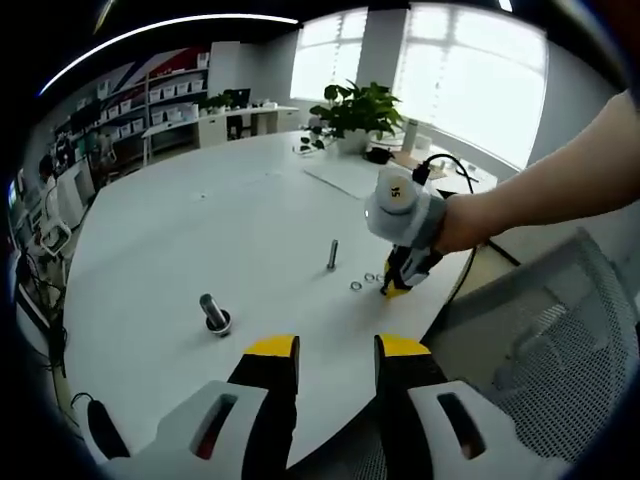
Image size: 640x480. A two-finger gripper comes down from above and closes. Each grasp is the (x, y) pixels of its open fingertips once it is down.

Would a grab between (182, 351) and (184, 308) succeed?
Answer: No

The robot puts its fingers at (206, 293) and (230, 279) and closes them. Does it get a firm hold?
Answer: No

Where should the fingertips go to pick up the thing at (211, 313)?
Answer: [[200, 321], [226, 306]]

